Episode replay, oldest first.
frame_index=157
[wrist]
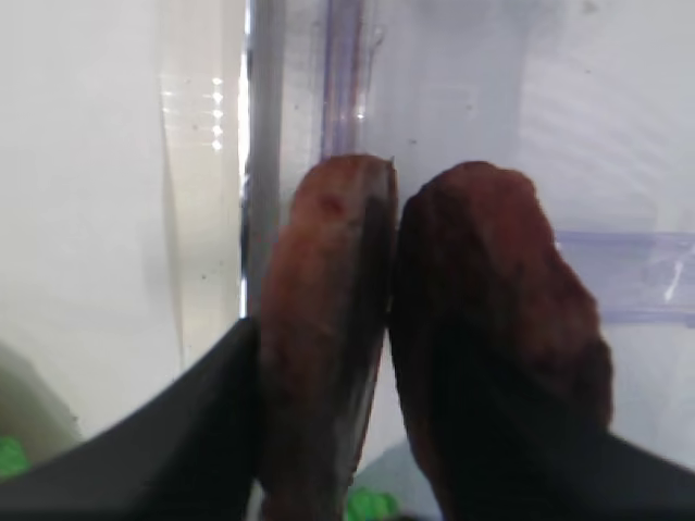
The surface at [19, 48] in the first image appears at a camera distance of 14.9 cm.
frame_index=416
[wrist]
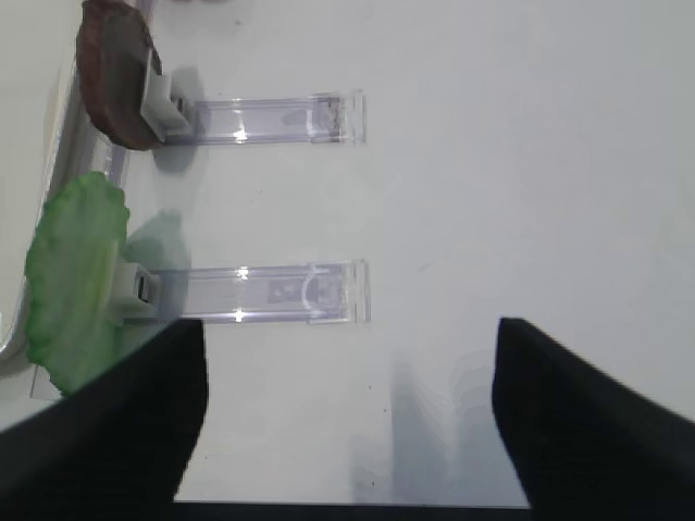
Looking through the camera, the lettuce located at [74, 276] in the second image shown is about 25.8 cm away.
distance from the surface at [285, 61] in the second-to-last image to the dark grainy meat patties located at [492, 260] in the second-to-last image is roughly 9.6 cm
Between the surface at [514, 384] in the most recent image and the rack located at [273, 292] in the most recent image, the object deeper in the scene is the rack located at [273, 292] in the most recent image.
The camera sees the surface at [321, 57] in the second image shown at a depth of 38.8 cm.
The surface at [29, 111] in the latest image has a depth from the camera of 38.1 cm.
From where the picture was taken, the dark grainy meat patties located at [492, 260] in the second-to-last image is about 9.9 cm away.
